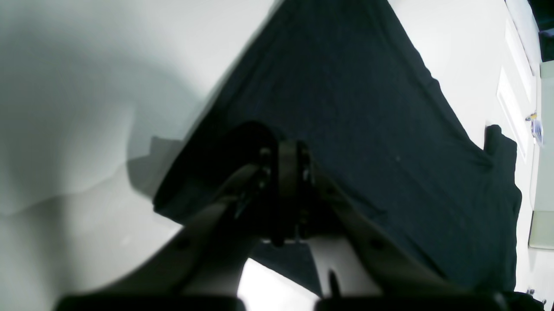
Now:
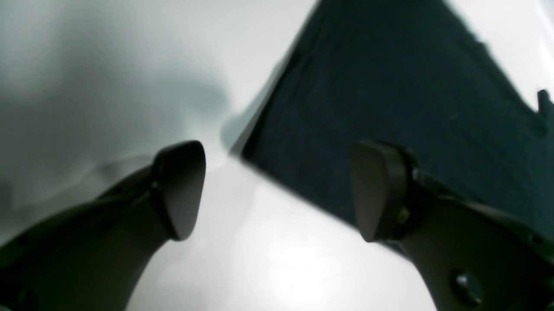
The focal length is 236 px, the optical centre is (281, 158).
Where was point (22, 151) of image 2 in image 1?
out of view
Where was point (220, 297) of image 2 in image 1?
out of view
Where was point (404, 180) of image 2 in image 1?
on the gripper
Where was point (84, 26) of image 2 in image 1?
out of view
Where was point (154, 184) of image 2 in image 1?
on the gripper
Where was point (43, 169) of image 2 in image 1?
out of view
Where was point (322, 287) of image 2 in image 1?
out of view
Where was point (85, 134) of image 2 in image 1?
out of view
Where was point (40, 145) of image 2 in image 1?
out of view
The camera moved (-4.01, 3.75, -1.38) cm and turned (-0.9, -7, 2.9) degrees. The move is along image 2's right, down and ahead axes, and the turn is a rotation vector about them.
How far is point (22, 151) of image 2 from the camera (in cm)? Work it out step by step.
Match in image 1: out of view, so can't triangulate
Estimated depth ≈ 12.9 cm
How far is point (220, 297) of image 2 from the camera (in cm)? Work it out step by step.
Match in image 1: out of view, so can't triangulate
Estimated depth ≈ 15.7 cm
